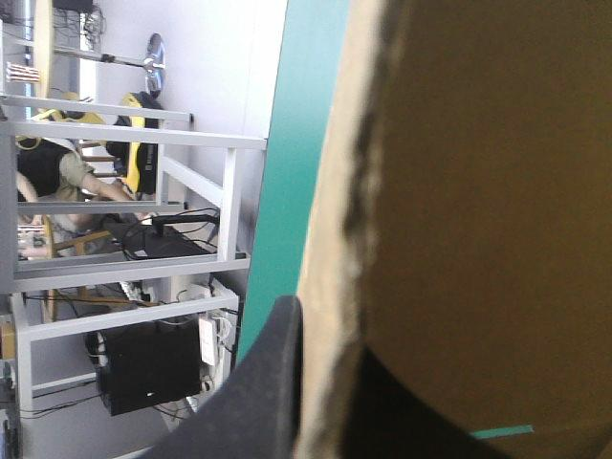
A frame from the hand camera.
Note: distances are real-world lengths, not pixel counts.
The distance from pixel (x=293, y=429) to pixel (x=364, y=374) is 1.7 cm.
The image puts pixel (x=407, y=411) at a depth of 6.9 cm.
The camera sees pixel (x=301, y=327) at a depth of 10.0 cm.
